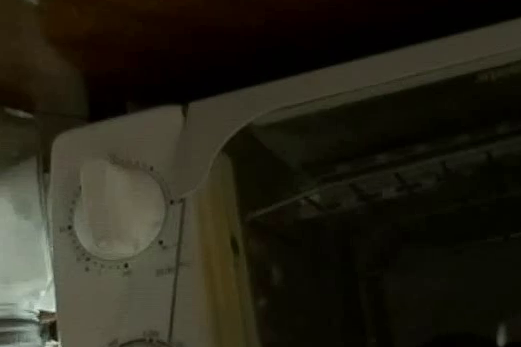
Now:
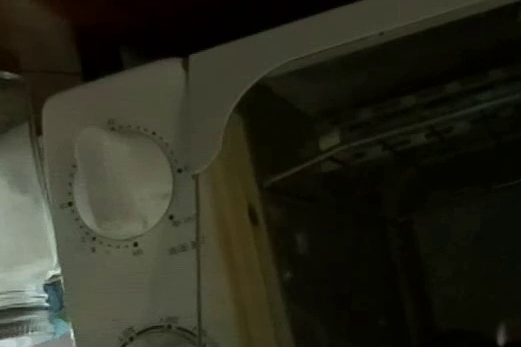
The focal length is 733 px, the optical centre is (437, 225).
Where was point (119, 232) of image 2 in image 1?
[113, 253]
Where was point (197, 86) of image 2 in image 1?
[192, 129]
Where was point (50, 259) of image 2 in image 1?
[45, 278]
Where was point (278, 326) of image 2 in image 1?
[250, 346]
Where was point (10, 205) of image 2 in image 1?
[13, 228]
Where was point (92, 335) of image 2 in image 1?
[80, 344]
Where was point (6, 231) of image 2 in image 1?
[8, 250]
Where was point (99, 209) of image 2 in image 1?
[97, 230]
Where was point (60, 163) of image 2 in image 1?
[65, 190]
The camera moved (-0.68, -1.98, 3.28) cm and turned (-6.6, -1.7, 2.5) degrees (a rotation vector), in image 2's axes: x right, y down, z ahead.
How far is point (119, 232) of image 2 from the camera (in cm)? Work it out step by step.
Match in image 1: (113, 253)
Lens distortion: small
Without the rotation = (113, 253) rotated by (6.6, 1.7, -2.5) degrees = (138, 182)
Shift in y = 182 - 232 = -50 px
Pixels from centre = 182 - 225 = -43 px
Depth = (focal length · move down - pixels from centre · move ahead) / shift = (733 · (-1.98) - (-43) · 3.28) / (-50) = (-1451.34 - (-141.04)) / (-50) = -1310.3 / (-50) = 26.2 cm
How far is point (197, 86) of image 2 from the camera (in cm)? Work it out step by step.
Match in image 1: (192, 129)
Lens distortion: small
Without the rotation = (192, 129) rotated by (6.6, 1.7, -2.5) degrees = (205, 53)
Shift in y = 53 - 86 = -33 px
Pixels from centre = 53 - 225 = -172 px
Depth = (focal length · move down - pixels from centre · move ahead) / shift = (733 · (-1.98) - (-172) · 3.28) / (-33) = (-1451.34 - (-564.16)) / (-33) = -887.18 / (-33) = 26.9 cm
